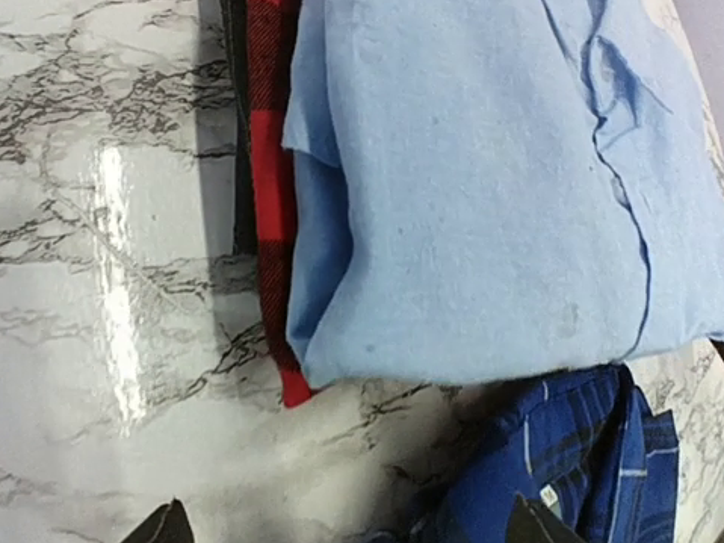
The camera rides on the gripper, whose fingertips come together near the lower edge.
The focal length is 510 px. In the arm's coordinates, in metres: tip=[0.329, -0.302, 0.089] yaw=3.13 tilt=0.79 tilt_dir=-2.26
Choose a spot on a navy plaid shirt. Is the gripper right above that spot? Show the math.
Navy plaid shirt: pixel (579, 445)
Where the gripper would land: (221, 458)
Gap right in the picture ≈ 0.155 m
Gap up in the picture ≈ -0.012 m (measured in the arm's xy plane; from this camera angle, the point appears above the landing spot)
Picture right, in the arm's axes = (cos(yaw), sin(yaw)) = (cos(3.13), sin(3.13)) = (-1.000, 0.012)
Picture up, in the arm's axes = (-sin(yaw), cos(yaw)) = (-0.012, -1.000)
Move = gap right × picture right + gap up × picture up = 0.155 × (-1.000, 0.012) + (-0.012) × (-0.012, -1.000) = (-0.155, 0.014) m
Target = tip + move = (0.329, -0.302) + (-0.155, 0.014) = (0.174, -0.288) m
Distance to move = √((-0.155)² + 0.014²) = 0.156 m
Lined up (within 0.02 m)? 0.156 ≥ 0.02, so no
